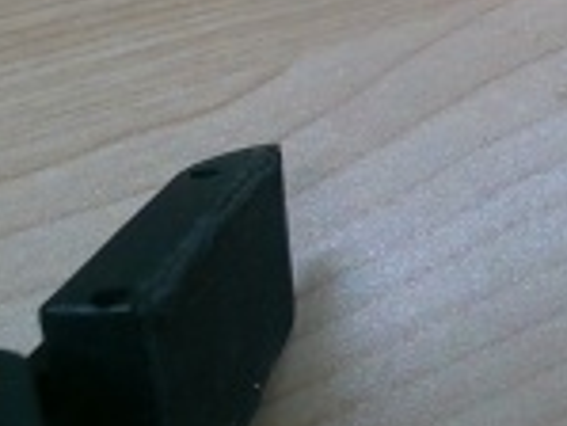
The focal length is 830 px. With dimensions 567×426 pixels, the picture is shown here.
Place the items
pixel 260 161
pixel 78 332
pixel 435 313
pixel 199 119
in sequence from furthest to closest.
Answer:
pixel 199 119
pixel 435 313
pixel 260 161
pixel 78 332

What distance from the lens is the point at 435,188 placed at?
0.112 metres

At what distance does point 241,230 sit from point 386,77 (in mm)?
54

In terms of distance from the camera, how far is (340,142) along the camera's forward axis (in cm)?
11.9

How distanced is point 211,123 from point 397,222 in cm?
3.2

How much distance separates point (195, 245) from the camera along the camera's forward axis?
6.9 cm

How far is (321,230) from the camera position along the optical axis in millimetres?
114

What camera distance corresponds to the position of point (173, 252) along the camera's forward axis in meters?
0.067

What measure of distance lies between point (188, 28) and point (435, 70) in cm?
3.9

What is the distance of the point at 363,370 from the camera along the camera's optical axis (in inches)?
4.10

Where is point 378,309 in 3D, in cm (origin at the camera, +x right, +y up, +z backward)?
(1.2, -1.2, -10.7)

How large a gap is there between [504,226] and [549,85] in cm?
2.4

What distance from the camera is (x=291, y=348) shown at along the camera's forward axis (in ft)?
0.354

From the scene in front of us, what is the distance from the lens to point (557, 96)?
11.4 centimetres

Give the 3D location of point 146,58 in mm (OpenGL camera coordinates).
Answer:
(-20, 23, -132)

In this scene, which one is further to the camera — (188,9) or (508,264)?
(188,9)

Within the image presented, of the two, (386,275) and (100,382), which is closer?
(100,382)

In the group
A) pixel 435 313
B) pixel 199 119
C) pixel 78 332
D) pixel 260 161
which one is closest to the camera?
pixel 78 332

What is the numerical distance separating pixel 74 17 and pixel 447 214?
6.8 centimetres

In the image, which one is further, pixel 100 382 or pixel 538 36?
pixel 538 36

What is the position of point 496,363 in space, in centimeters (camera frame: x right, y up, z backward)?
(2.6, -1.9, -10.0)

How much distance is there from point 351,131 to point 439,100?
0.53 inches

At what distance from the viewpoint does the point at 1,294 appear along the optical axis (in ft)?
0.393
